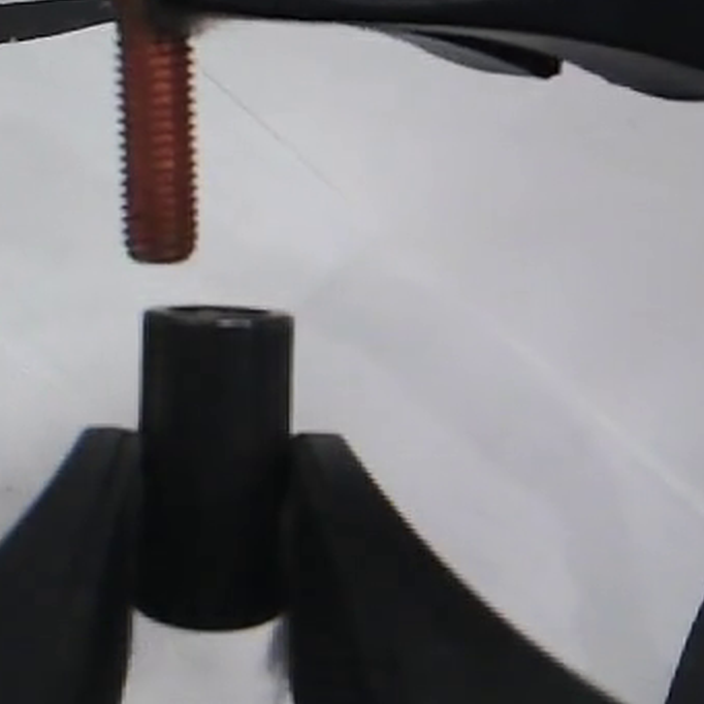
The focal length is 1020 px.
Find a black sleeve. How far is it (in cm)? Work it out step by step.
Pixel: (217, 380)
Edge pixels: (206, 631), (219, 307)
Apparent size = sqrt((219 - 206)**2 + (631 - 307)**2) = 324 px
Actual size ~ 3.4 cm
Distance = focal length * actual size / apparent size = 1020 * 3.4 / 324 = 10.7 cm
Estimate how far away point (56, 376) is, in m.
0.52
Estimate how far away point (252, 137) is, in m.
0.81
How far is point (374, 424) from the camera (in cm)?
61.5
